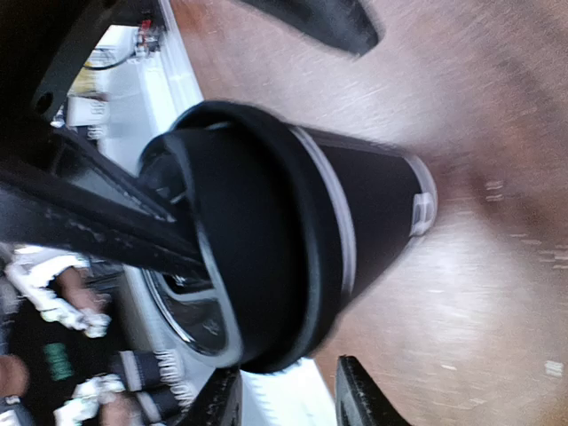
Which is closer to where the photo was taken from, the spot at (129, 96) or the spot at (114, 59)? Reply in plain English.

The spot at (129, 96) is closer.

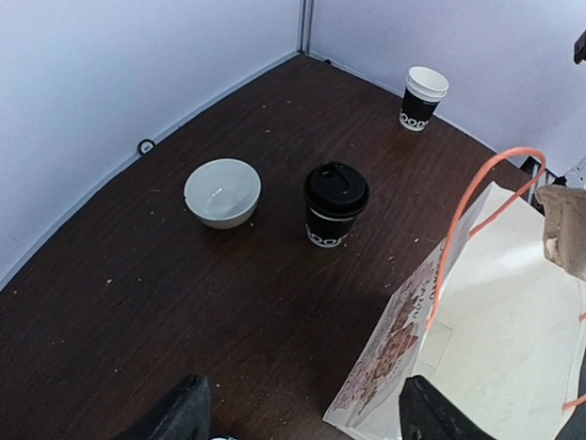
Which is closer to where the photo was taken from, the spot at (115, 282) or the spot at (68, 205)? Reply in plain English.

The spot at (115, 282) is closer.

